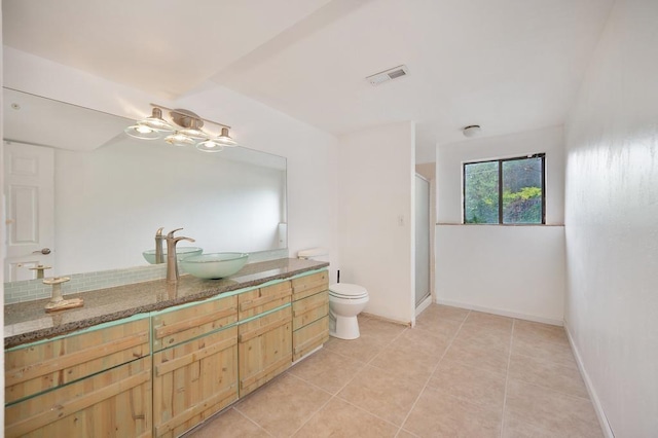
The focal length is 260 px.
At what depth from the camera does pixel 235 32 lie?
1.36 m

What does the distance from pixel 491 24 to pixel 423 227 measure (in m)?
2.56

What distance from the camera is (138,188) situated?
1.82 meters

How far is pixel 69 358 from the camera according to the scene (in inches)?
44.8

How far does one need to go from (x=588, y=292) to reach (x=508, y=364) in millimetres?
883

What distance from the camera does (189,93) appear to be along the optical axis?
2020mm

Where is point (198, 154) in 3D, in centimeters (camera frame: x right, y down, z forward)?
(-106, -53, 216)

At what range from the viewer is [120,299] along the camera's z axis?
145 cm

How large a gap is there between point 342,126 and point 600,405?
10.5 feet

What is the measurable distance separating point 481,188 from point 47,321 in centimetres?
443

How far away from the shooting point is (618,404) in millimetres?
1384

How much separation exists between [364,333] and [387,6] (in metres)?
2.81

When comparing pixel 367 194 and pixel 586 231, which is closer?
pixel 586 231

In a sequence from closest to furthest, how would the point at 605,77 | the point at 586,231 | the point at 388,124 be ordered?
the point at 605,77 < the point at 586,231 < the point at 388,124

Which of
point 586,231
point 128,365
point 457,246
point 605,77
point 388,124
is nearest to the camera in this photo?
point 128,365

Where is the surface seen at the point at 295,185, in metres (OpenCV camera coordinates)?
(-0.38, -0.38, 2.98)

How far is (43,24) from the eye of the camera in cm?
126

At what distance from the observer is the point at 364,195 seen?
339cm

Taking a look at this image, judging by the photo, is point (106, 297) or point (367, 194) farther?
point (367, 194)

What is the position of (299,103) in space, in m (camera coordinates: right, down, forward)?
(-0.29, -1.13, 2.57)

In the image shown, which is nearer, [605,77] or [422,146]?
[605,77]

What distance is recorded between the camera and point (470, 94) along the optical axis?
238 cm

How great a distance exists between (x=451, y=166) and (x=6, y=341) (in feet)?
14.5
